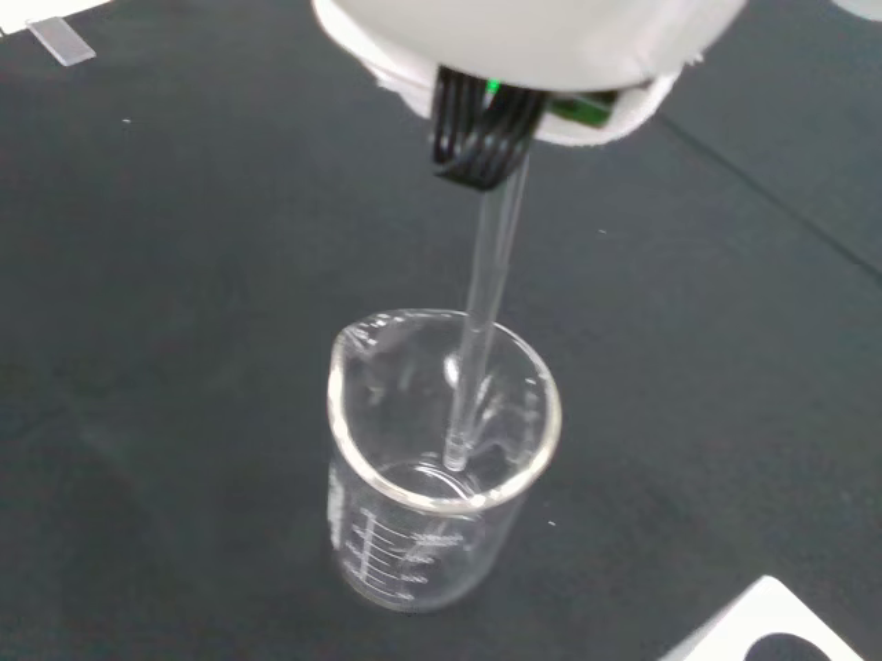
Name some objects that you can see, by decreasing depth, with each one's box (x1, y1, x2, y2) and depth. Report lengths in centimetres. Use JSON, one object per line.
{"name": "small grey plastic piece", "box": [26, 17, 95, 66], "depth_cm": 47.2}
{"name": "clear glass beaker", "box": [328, 310, 561, 611], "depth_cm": 24.8}
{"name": "white box", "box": [660, 576, 863, 661], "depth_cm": 23.4}

